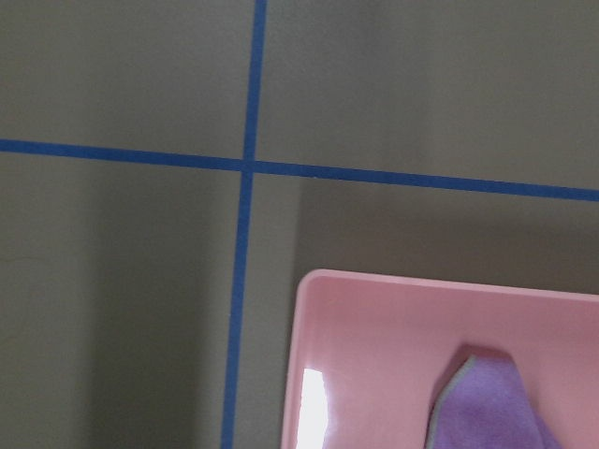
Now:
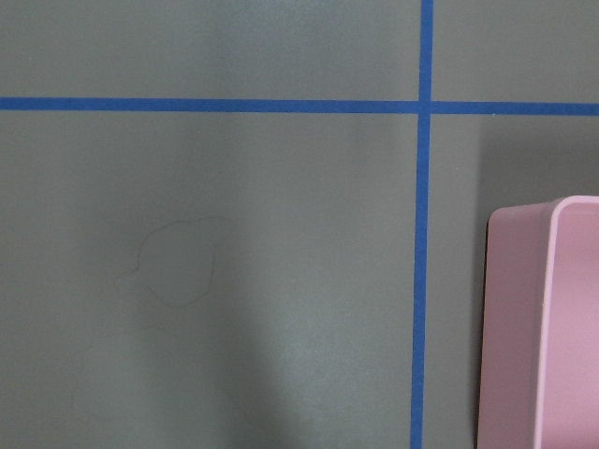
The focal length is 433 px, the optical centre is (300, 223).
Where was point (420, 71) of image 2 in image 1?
[246, 132]
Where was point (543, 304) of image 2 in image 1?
[289, 373]
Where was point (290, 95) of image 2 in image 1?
[117, 146]
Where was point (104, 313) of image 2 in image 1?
out of view
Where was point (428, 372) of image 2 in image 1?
[237, 428]
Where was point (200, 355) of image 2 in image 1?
[8, 396]
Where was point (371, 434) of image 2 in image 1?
out of view
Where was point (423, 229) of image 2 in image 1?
[240, 284]
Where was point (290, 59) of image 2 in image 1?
[120, 111]
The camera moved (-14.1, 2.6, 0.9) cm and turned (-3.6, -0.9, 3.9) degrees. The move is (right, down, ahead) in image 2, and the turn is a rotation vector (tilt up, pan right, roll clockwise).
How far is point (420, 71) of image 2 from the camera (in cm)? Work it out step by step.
Same point in image 1: (246, 132)
Lens distortion: small
Without the rotation = (246, 132) rotated by (3.6, 0.9, -3.9) degrees = (245, 107)
Disparity in x = 245 - 420 = -175 px
Pixels from centre = 245 - 300 = -55 px
Depth = (focal length * move right - pixels from centre * move ahead) / disparity = (433 * (-14.1) - (-55) * 0.9) / (-175) = (-6105.3 - (-49.5)) / (-175) = -6055.8 / (-175) = 34.6 cm
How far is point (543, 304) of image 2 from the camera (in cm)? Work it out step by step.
Same point in image 1: (289, 373)
Lens distortion: small
Without the rotation = (289, 373) rotated by (3.6, 0.9, -3.9) degrees = (305, 343)
Disparity in x = 305 - 543 = -238 px
Pixels from centre = 305 - 300 = 5 px
Depth = (focal length * move right - pixels from centre * move ahead) / disparity = (433 * (-14.1) - 5 * 0.9) / (-238) = (-6105.3 - 4.5) / (-238) = -6109.8 / (-238) = 25.7 cm
